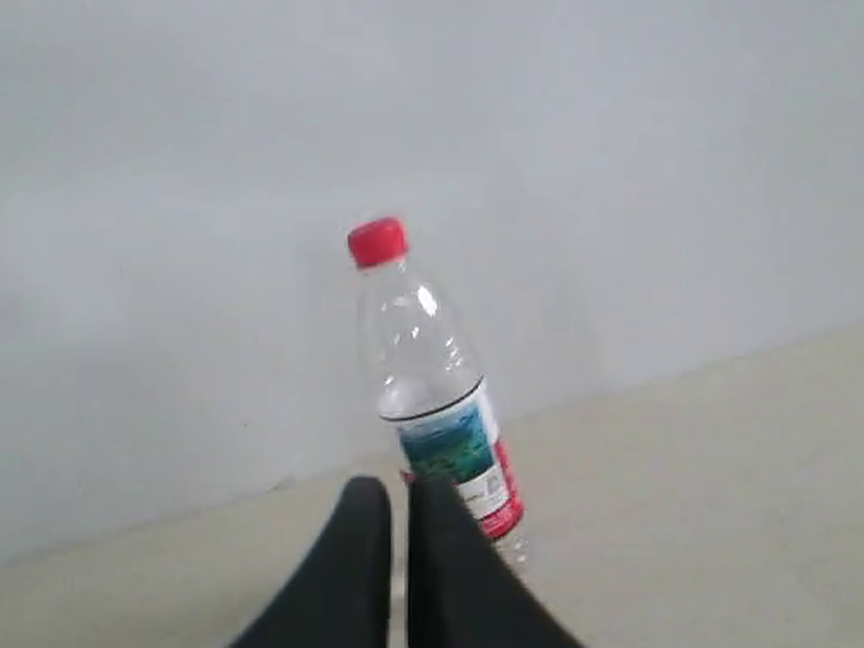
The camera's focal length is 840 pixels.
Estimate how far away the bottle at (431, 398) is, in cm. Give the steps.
Real span ≈ 6.6 cm
Edges: (378, 414), (486, 382)
Apparent span = sqrt((486 - 378)^2 + (414 - 382)^2) = 113 px
Depth = focal length * real span / apparent span = 840 * 6.6 / 113 = 49.1 cm
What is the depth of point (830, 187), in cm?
62.2
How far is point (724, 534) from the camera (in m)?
0.483
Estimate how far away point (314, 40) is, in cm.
60.8
